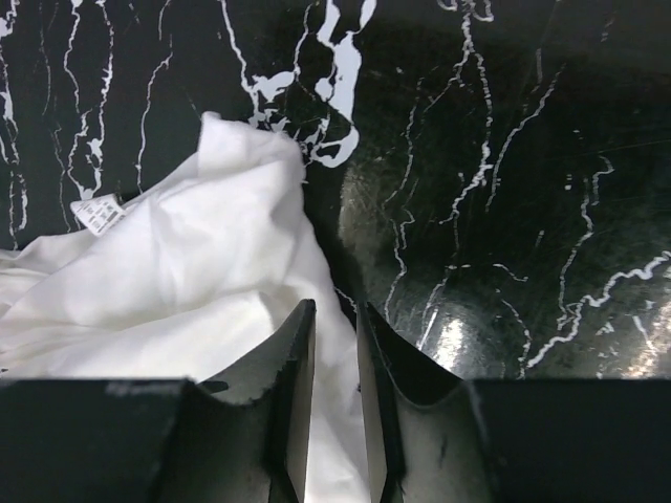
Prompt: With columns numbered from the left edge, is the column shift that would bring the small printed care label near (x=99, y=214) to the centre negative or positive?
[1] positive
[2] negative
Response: 1

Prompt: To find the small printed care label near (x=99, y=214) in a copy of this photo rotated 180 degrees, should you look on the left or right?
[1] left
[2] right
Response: 2

